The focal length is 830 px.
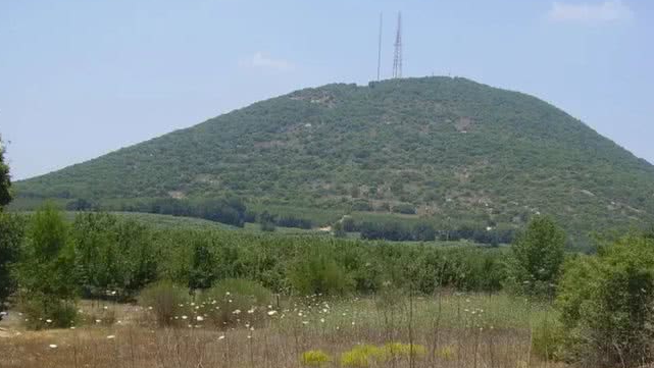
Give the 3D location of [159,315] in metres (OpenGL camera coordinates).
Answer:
(-4.54, -3.58, -22.84)

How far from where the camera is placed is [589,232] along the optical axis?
18382mm

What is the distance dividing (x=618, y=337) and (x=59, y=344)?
11228 mm

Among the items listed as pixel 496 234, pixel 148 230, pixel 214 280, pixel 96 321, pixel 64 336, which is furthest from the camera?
pixel 496 234

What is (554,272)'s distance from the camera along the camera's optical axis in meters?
29.9

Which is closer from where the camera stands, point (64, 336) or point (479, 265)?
point (64, 336)

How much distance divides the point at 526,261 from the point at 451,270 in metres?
8.54

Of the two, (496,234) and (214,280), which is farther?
(496,234)

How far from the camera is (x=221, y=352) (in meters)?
10.4

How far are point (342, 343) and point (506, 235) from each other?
2019 inches

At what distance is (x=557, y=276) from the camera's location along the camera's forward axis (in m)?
28.6

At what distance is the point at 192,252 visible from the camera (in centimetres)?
3818

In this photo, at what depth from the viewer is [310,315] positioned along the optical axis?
1755 centimetres

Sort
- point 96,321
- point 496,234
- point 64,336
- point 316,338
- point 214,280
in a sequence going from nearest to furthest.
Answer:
point 316,338, point 64,336, point 96,321, point 214,280, point 496,234

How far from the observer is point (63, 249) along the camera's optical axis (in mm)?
24999

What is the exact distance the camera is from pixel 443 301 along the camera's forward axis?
18.7 m

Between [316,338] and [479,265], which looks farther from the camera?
[479,265]

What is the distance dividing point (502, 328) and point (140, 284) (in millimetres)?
27244

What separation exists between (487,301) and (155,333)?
9.91 m

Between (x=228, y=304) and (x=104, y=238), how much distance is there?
19.0 m

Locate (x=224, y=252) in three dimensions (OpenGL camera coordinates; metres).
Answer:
(-4.92, -3.30, -40.52)

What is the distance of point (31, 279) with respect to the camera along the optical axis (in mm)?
24145

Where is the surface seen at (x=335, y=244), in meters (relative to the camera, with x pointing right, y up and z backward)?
(0.41, -3.02, -41.86)
